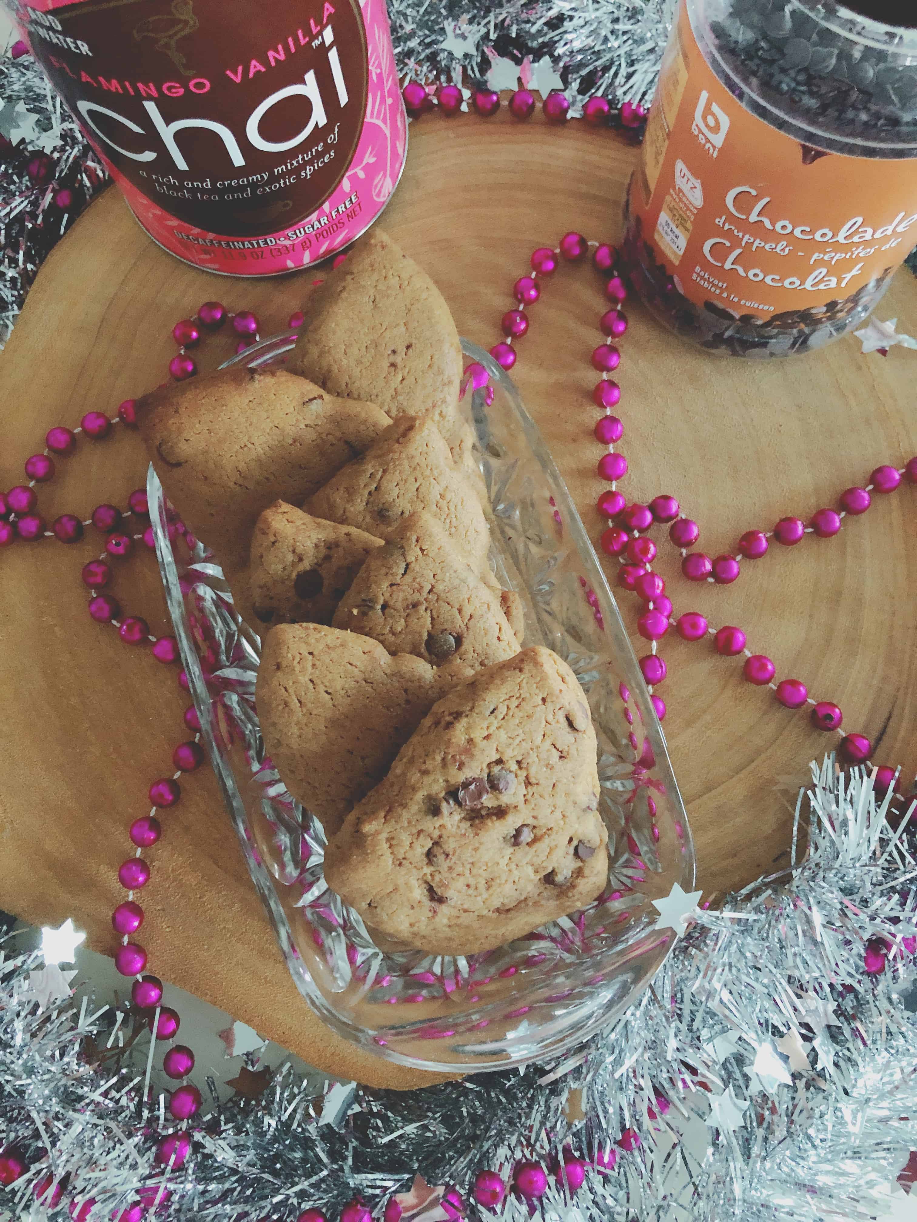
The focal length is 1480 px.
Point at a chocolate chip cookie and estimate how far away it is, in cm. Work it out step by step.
Pixel: (482, 816)
Opposite edges: (394, 936), (577, 682)
Size in pixels = sqrt((577 - 394)^2 + (936 - 682)^2) = 313 px
True size: about 7.4 cm
Depth = focal length * true size / size in pixels = 1480 * 7.4 / 313 = 35.0 cm
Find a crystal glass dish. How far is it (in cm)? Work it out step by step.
Pixel: (289, 841)
Opposite edges: (295, 340), (497, 1067)
Size in pixels = sqrt((497 - 295)^2 + (1067 - 340)^2) = 755 px
True size: about 20.6 cm
Depth = focal length * true size / size in pixels = 1480 * 20.6 / 755 = 40.4 cm
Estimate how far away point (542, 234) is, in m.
0.463
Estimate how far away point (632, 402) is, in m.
0.451
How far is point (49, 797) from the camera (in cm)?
43.3
